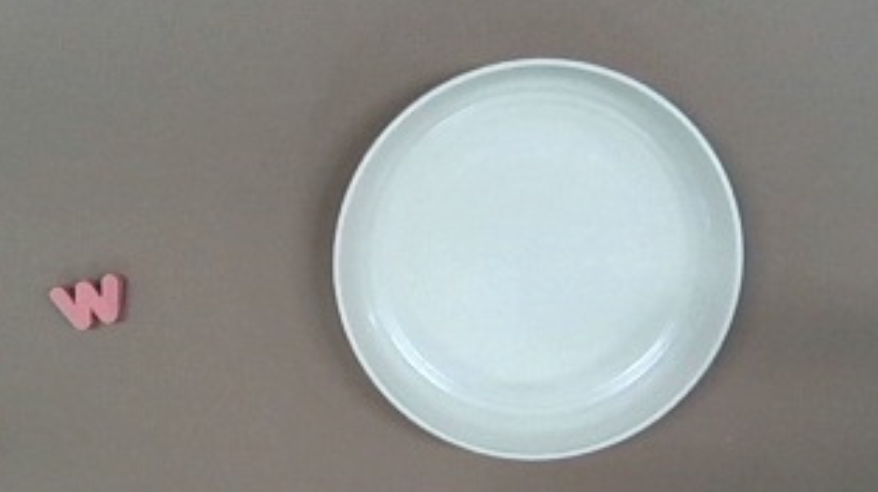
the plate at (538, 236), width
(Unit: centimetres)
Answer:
I'd estimate 19.8 cm.
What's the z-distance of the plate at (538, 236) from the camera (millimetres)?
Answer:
538 mm, roughly.
